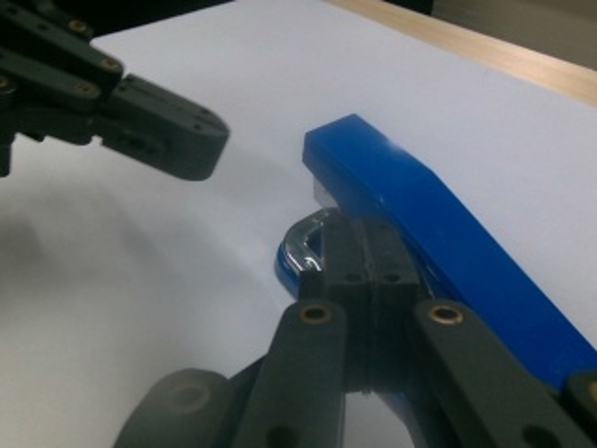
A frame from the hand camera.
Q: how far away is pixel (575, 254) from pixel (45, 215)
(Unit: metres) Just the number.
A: 0.251
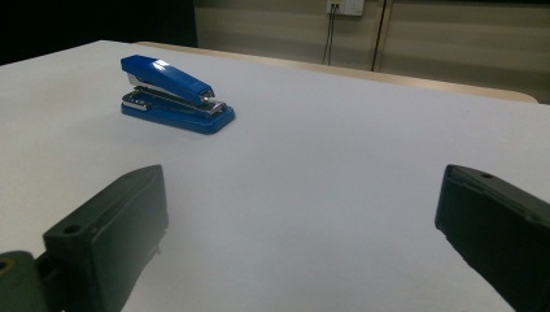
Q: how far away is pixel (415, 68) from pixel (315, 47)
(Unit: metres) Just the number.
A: 0.498
